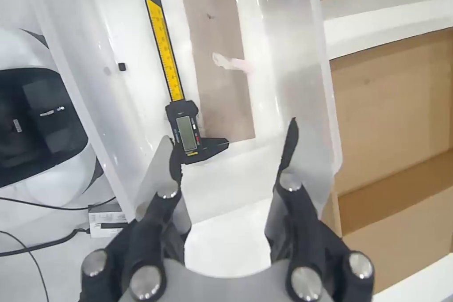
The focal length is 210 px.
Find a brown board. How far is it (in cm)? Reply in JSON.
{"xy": [214, 40], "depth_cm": 23.8}
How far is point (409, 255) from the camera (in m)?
0.385
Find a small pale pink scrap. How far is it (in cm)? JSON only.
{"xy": [231, 63], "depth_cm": 24.8}
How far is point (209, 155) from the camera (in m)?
0.259
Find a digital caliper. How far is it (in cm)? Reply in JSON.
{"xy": [164, 43], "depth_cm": 22.3}
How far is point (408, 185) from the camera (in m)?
0.308
